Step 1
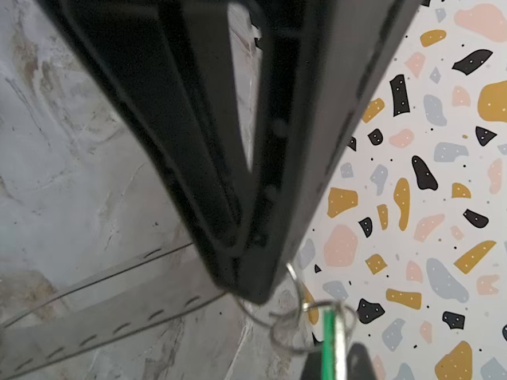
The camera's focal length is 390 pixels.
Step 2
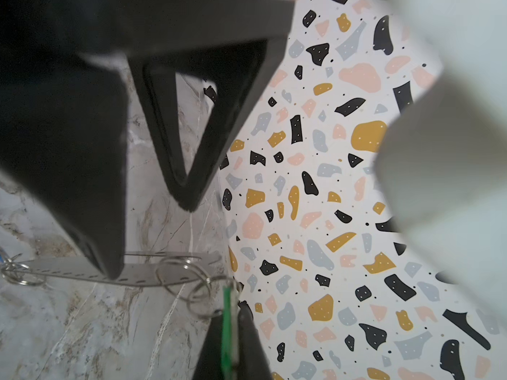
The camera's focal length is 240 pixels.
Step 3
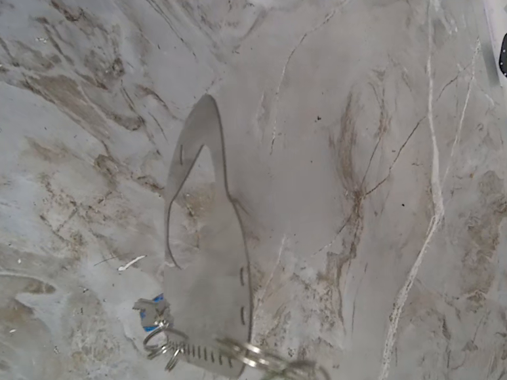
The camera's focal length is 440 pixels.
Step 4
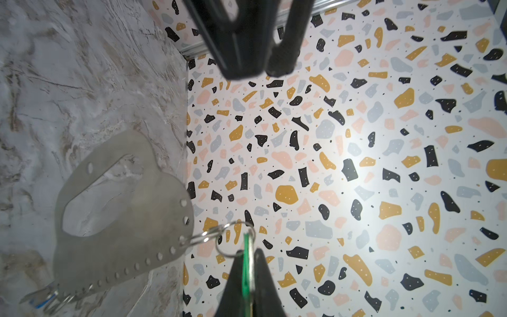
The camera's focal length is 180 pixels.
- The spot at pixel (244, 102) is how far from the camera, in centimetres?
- ~64.1 cm
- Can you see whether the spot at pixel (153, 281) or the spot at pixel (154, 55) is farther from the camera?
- The spot at pixel (154, 55)
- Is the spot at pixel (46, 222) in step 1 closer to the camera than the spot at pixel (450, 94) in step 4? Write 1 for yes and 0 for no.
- 1
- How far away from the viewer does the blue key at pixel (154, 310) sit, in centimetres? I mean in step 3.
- ~32.3 cm
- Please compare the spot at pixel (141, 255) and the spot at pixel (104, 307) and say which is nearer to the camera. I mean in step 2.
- The spot at pixel (104, 307)
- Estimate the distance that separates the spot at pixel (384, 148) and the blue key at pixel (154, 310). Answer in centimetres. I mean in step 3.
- ~23.5 cm
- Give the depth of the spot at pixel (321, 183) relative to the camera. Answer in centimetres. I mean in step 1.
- ~7.6 cm
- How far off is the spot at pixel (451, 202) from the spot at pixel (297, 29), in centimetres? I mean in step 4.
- ~59.8 cm
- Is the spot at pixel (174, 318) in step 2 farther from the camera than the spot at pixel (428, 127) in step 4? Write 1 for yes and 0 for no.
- 0
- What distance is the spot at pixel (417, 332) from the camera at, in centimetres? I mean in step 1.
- ~50.9 cm
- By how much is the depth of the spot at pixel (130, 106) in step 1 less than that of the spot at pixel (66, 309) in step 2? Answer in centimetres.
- 19.4 cm
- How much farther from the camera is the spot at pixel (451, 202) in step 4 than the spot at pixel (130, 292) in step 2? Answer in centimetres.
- 8.4 cm
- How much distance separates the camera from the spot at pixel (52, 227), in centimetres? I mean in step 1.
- ~33.3 cm
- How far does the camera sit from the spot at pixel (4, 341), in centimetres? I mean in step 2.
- ~22.3 cm
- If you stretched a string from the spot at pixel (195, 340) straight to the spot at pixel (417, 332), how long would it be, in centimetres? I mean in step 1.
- ~29.4 cm
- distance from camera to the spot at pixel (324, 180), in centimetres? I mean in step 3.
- ~37.5 cm
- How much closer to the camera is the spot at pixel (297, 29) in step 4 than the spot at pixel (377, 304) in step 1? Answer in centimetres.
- 45.7 cm
